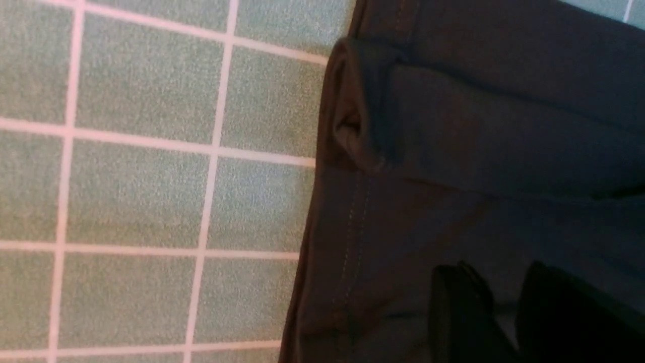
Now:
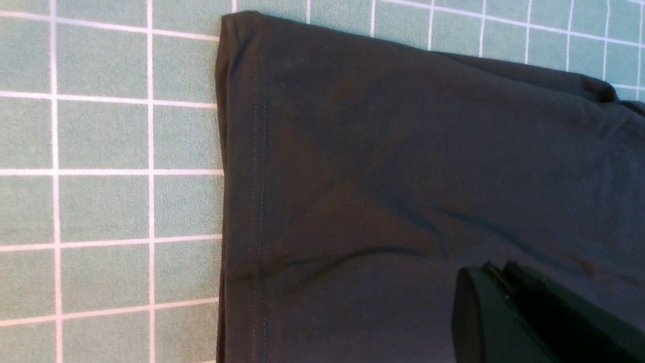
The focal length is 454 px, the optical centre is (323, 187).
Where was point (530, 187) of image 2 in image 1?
out of view
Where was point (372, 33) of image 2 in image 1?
out of view
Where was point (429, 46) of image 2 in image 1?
[616, 19]
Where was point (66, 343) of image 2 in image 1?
out of view
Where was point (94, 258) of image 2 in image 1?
[114, 271]
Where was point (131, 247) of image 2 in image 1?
[170, 260]
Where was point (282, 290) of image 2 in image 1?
[368, 340]
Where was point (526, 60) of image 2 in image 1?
out of view
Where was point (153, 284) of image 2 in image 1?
[195, 315]
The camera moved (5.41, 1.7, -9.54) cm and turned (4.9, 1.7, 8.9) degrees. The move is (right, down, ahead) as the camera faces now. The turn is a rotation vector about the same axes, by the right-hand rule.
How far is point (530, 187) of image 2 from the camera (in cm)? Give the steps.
Match in image 1: out of view, so can't triangulate
Depth by eye ≈ 39.4 cm
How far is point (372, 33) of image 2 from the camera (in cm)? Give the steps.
Match in image 1: out of view, so can't triangulate
Depth by eye ≈ 33.2 cm
